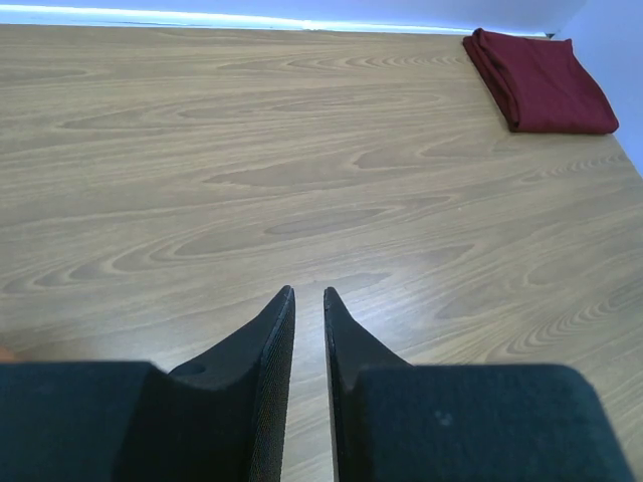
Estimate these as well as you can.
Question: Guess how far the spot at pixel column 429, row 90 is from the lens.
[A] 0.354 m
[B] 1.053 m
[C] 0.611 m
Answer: C

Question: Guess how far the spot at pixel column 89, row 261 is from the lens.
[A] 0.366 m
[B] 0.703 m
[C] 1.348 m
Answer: A

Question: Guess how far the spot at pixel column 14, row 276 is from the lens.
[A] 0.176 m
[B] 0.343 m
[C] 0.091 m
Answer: B

